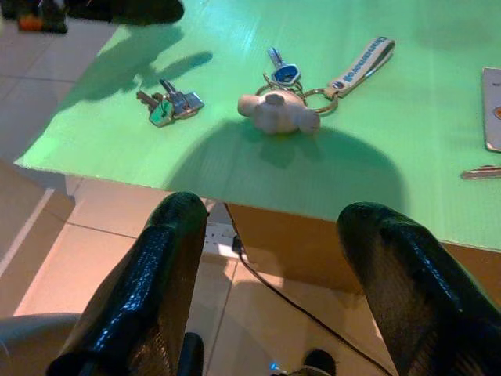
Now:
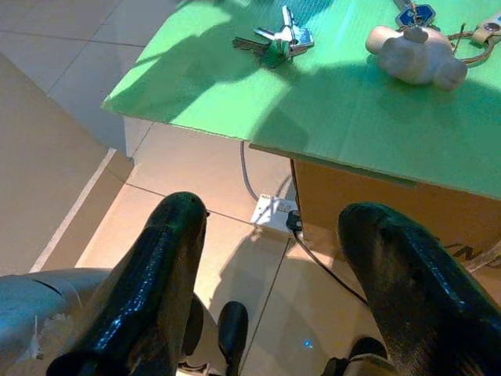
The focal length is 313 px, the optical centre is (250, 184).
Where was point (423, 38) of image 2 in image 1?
[281, 101]
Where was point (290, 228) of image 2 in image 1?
[236, 252]
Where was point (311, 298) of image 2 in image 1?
[262, 318]
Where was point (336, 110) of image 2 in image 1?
[223, 159]
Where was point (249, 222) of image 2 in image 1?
hidden
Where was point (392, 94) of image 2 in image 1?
[267, 142]
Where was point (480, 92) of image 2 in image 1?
[331, 138]
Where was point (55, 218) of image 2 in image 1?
out of view
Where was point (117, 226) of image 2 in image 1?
[60, 269]
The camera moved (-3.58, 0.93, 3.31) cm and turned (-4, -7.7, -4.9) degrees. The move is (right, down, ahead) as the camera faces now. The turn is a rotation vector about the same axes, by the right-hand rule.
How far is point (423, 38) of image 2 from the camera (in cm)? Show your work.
Same point in image 1: (281, 101)
Lens distortion: small
Corrected for the turn = (281, 101) rotated by (4, 7.7, 4.9) degrees = (334, 80)
Shift in x = 334 - 423 = -89 px
Pixels from centre = 334 - 250 = 84 px
Depth = (focal length * move right - pixels from centre * move ahead) / shift = (313 * (-3.58) - 84 * 3.31) / (-89) = (-1120.54 - 278.04) / (-89) = -1398.58 / (-89) = 15.7 cm
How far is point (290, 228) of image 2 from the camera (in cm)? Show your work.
Same point in image 1: (236, 252)
Lens distortion: small
Corrected for the turn = (236, 252) rotated by (4, 7.7, 4.9) degrees = (273, 230)
Shift in x = 273 - 290 = -17 px
Pixels from centre = 273 - 250 = 23 px
Depth = (focal length * move right - pixels from centre * move ahead) / shift = (313 * (-3.58) - 23 * 3.31) / (-17) = (-1120.54 - 76.13) / (-17) = -1196.67 / (-17) = 70.4 cm
